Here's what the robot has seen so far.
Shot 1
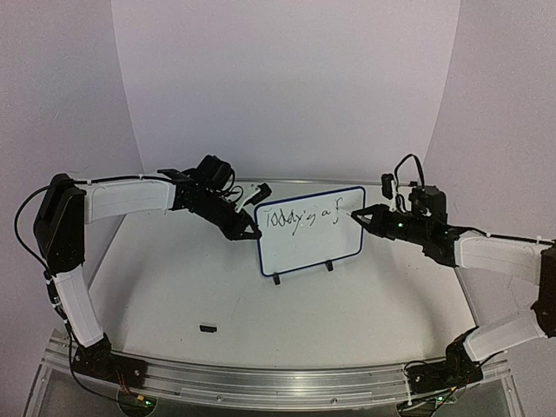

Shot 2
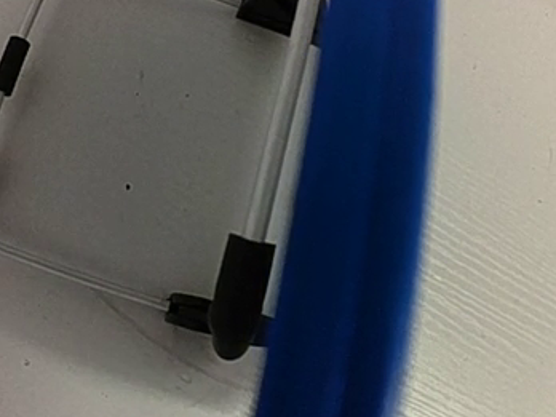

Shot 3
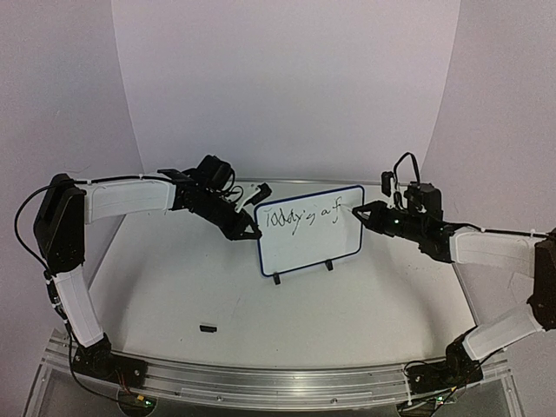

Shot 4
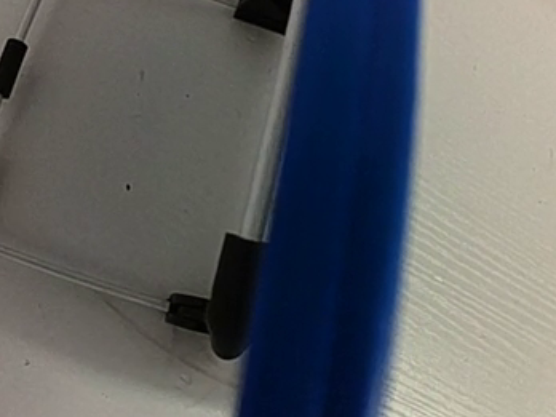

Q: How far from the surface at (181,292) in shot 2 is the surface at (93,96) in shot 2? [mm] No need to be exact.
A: Taking depth into account, the surface at (93,96) in shot 2 and the surface at (181,292) in shot 2 are 101 millimeters apart.
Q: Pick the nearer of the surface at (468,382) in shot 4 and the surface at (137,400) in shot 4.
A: Checking the surface at (468,382) in shot 4 against the surface at (137,400) in shot 4, the one with less depth is the surface at (137,400) in shot 4.
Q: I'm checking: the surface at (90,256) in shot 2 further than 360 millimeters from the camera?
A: no
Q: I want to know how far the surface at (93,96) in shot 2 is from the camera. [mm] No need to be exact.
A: Judging by eye, the surface at (93,96) in shot 2 is 245 millimeters from the camera.
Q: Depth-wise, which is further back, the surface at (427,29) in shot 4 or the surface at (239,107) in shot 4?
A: Comparing the surface at (239,107) in shot 4 and the surface at (427,29) in shot 4, the more distant object is the surface at (427,29) in shot 4.
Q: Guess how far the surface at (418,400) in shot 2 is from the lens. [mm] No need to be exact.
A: From the lens, the surface at (418,400) in shot 2 is about 254 millimeters away.
